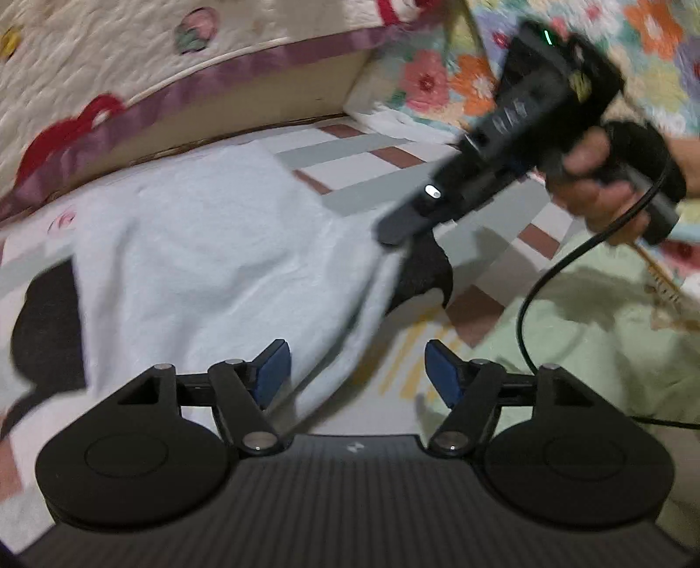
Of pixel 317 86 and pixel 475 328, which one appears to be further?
pixel 317 86

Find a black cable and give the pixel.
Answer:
(538, 288)

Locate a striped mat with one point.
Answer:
[350,150]

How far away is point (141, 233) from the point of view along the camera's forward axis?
0.260m

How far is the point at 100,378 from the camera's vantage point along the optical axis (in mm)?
170

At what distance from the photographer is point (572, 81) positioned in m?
0.106

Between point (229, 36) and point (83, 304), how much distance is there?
0.428 meters

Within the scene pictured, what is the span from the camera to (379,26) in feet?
1.653

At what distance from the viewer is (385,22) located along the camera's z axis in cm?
50.2

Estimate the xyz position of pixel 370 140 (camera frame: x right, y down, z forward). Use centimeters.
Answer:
(3.1, -24.5, 55.2)

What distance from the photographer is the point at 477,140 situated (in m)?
0.131

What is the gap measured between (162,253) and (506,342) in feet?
0.976

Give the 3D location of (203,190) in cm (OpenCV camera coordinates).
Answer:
(-15.6, -8.9, 30.4)

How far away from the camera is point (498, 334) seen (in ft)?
0.823

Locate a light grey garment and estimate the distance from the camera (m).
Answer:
(218, 253), 0.243 m

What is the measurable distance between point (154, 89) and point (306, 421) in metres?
0.468

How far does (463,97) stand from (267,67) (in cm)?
52.3

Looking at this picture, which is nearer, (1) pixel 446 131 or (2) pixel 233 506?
(2) pixel 233 506

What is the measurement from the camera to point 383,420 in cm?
18.8

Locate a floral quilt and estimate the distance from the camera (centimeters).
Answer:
(437, 78), 68.5 centimeters
